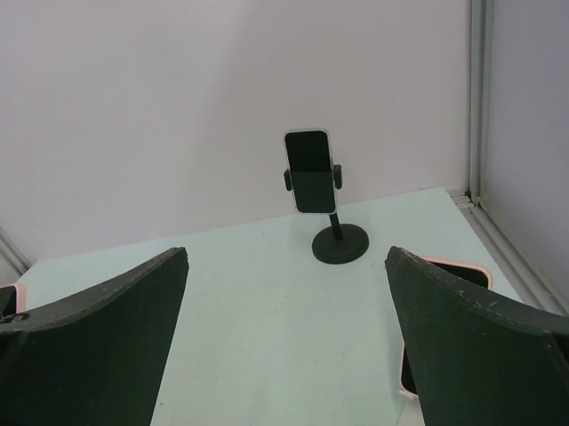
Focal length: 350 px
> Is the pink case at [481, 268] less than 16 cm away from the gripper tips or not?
No.
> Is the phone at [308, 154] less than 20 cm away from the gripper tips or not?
No.
